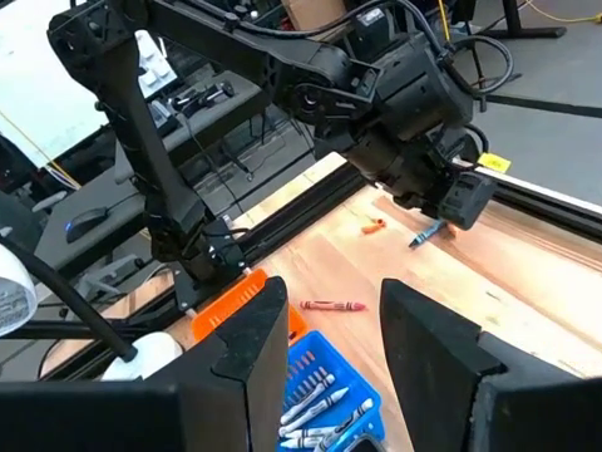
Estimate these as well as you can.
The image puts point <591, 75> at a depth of 82.5 inches.
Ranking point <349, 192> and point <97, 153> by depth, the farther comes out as point <97, 153>.
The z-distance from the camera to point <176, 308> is 25.0 inches.
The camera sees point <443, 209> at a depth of 17.1 inches.
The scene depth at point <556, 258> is 15.8 inches.
